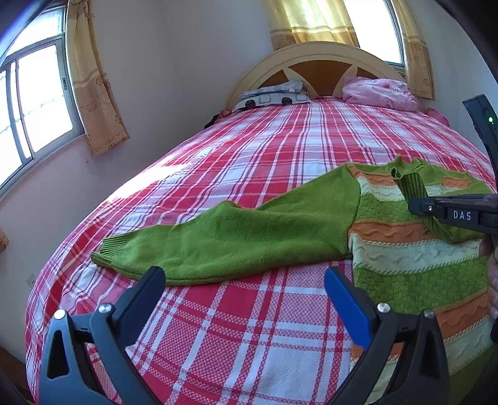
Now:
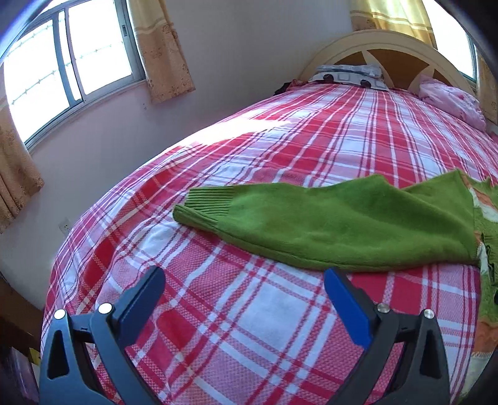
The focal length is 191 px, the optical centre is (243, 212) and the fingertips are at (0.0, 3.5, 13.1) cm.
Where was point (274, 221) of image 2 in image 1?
[144, 255]
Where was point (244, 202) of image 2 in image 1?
[131, 244]
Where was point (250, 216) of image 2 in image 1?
[131, 253]
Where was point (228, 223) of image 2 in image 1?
[117, 260]
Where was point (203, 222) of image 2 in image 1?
[106, 262]
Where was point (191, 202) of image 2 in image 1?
[103, 249]
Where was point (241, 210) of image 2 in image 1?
[129, 250]
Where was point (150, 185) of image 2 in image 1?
[82, 239]
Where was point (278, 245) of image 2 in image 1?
[143, 271]
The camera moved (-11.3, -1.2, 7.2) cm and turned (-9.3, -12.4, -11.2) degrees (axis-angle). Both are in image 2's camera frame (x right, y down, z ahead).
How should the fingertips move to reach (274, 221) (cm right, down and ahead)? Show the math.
Match in image 1: (144, 255)
Lens distortion: too large to triangulate
Estimated depth ≈ 18.0 cm
Right of the camera = (x - centre x) * depth / focal length = (274 - 243) * 18.0 / 191 = 2.9 cm
Down from the camera = (y - centre y) * depth / focal length = (221 - 212) * 18.0 / 191 = 0.8 cm
From the fingertips = (right, down, depth) - fingertips = (2.9, 0.8, 18.0) - (0.0, 3.5, 13.1) = (2.9, -2.7, 4.9) cm
Between the fingers? no
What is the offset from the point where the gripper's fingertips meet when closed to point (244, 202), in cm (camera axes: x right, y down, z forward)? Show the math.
Match in image 1: (131, 244)
Lens distortion: too large to triangulate
Estimated depth ≈ 21.0 cm
Right of the camera = (x - centre x) * depth / focal length = (244 - 243) * 21.0 / 191 = 0.1 cm
Down from the camera = (y - centre y) * depth / focal length = (202 - 212) * 21.0 / 191 = -1.1 cm
From the fingertips = (right, down, depth) - fingertips = (0.1, -1.1, 21.0) - (0.0, 3.5, 13.1) = (0.1, -4.6, 7.9) cm
Between the fingers? no
